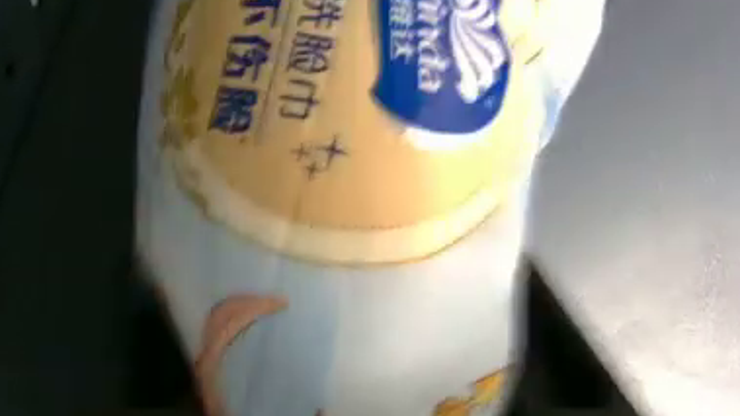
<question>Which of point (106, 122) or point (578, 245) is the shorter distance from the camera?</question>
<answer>point (578, 245)</answer>
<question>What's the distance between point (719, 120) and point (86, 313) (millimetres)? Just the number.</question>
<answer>192</answer>
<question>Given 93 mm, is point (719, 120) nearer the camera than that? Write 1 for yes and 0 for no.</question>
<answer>0</answer>
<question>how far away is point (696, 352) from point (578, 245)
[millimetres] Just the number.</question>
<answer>37</answer>
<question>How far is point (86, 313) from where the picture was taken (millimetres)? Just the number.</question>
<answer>203</answer>
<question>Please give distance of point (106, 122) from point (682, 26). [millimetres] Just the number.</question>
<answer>174</answer>
